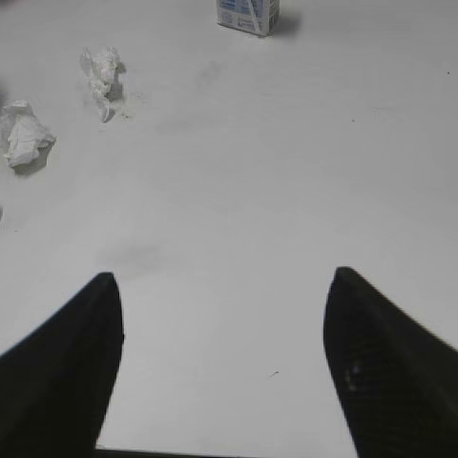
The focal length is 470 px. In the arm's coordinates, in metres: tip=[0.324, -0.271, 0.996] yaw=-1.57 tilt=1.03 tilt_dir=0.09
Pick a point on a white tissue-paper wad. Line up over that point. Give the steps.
White tissue-paper wad: pixel (21, 134)
Spot straight below the gripper: (270, 437)
Gap right in the image ≈ -0.207 m
Gap up in the image ≈ 0.253 m
Image right, in the arm's axes = (cos(yaw), sin(yaw)) = (cos(-1.57), sin(-1.57)) = (0.001, -1.000)
Image up, in the arm's axes = (-sin(yaw), cos(yaw)) = (1.000, 0.001)
Move = gap right × image right + gap up × image up = -0.207 × (0.001, -1.000) + 0.253 × (1.000, 0.001) = (0.253, 0.207) m
New position = tip + move = (0.324, -0.271) + (0.253, 0.207) = (0.577, -0.064) m
Distance to move = √(0.253² + 0.207²) = 0.327 m
Already lined up (within 0.02 m)? 0.327 ≥ 0.02, so no
